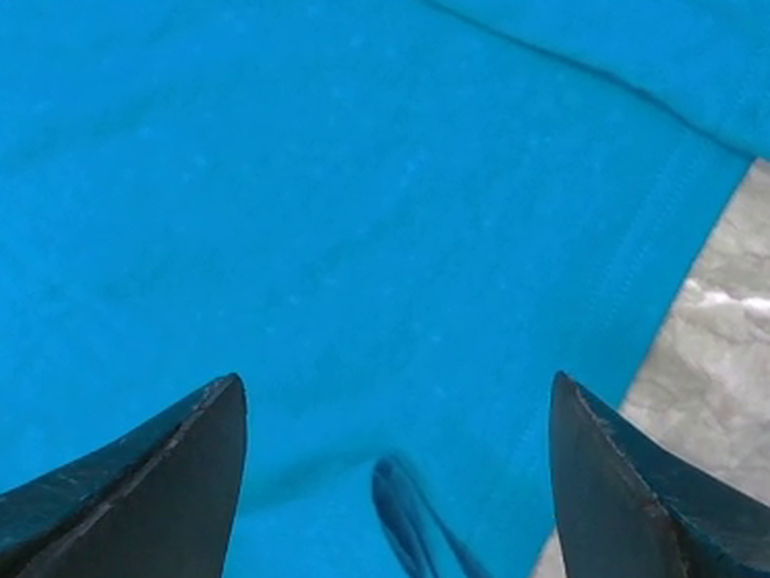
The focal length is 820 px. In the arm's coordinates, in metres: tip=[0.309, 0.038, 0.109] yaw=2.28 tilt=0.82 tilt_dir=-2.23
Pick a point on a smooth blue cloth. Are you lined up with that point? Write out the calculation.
Smooth blue cloth: at (367, 110)
Where the gripper would land if it went straight down: (477, 334)
Offset right in the picture ≈ -0.034 m
Offset up in the picture ≈ 0.068 m
Picture right, in the arm's axes = (cos(yaw), sin(yaw)) = (cos(2.28), sin(2.28)) = (-0.651, 0.759)
Picture up, in the arm's axes = (-sin(yaw), cos(yaw)) = (-0.759, -0.651)
Move = offset right × picture right + offset up × picture up = -0.034 × (-0.651, 0.759) + 0.068 × (-0.759, -0.651) = (-0.029, -0.070) m
Target = tip + move = (0.309, 0.038) + (-0.029, -0.070) = (0.280, -0.032) m
Distance to move = √((-0.029)² + (-0.070)²) = 0.076 m
Lined up (within 0.02 m)? 0.076 ≥ 0.02, so no
